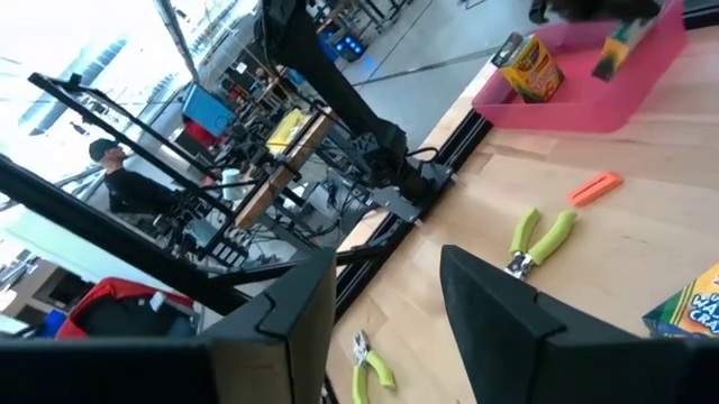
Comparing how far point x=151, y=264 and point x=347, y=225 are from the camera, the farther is point x=347, y=225.
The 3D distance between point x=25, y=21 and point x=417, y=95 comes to 3.81 metres.
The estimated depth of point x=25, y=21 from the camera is 3.49 metres.
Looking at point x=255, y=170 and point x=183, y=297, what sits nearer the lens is point x=255, y=170.
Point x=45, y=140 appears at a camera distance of 4.15 metres.
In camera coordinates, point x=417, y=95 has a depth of 3.38 metres.
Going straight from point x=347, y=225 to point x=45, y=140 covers 3.94 metres.
